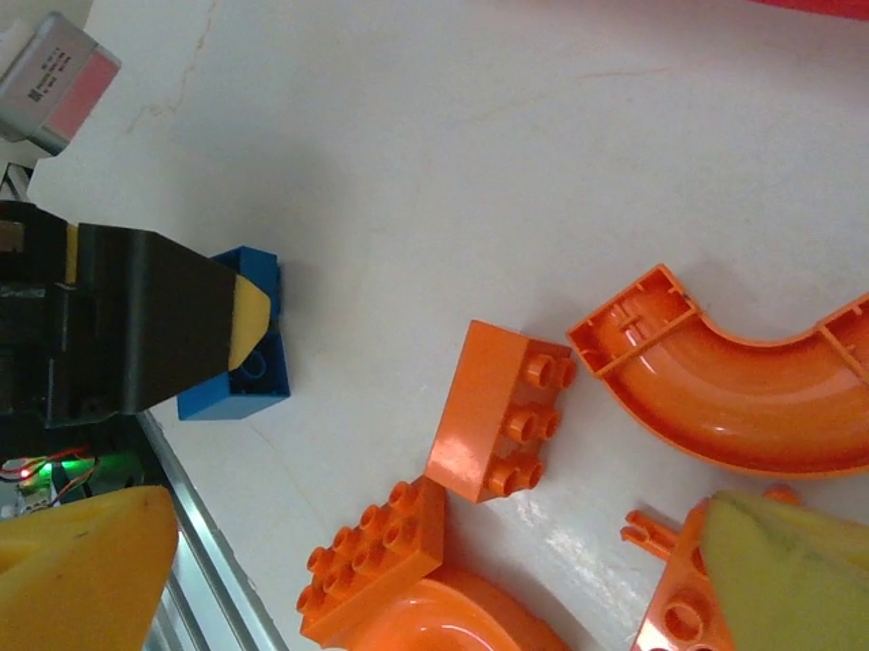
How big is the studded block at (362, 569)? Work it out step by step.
Actual size ~ 6.4 cm
Opposite edges: (301, 618), (445, 504)
Apparent size = sqrt((445 - 301)**2 + (618 - 504)**2) = 184 px
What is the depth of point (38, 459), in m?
0.329
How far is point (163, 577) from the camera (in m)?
0.092
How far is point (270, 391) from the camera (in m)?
0.234
